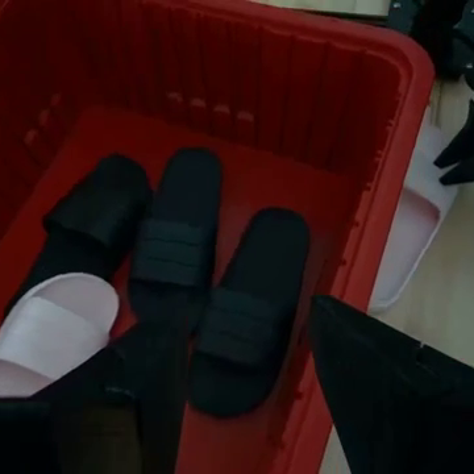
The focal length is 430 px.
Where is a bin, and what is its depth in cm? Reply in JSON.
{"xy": [73, 80], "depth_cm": 55.2}
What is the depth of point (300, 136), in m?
0.498
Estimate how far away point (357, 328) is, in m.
0.083
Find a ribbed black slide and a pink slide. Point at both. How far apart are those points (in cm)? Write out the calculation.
Ribbed black slide: at (249, 317), depth ≈ 41.5 cm
Pink slide: at (53, 335), depth ≈ 38.8 cm
Offset across the image ≈ 18.2 cm
Depth offset = 41.5 - 38.8 = 2.7 cm
Straight-line distance = √(offset across the image² + depth offset²) = √(18.2² + 2.7²) = 18.4 cm
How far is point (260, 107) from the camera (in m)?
0.486
